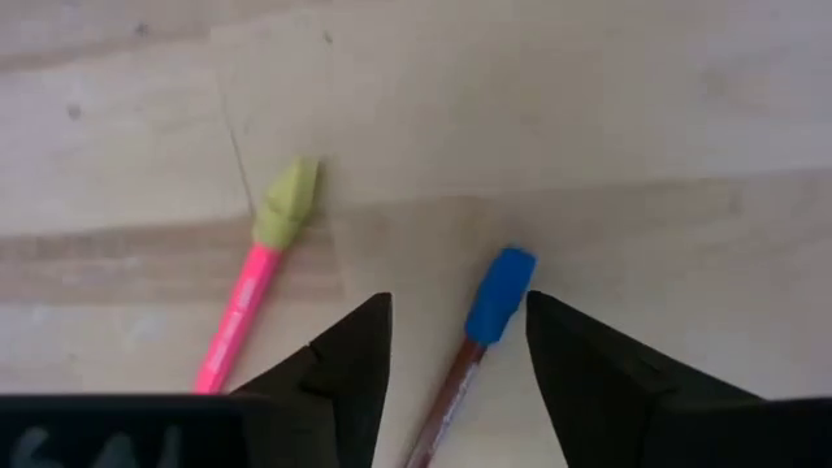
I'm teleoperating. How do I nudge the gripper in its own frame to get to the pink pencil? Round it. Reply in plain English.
About 2 in to the left, 1 in up and 0 in forward.
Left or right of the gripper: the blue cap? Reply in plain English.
Right, I think.
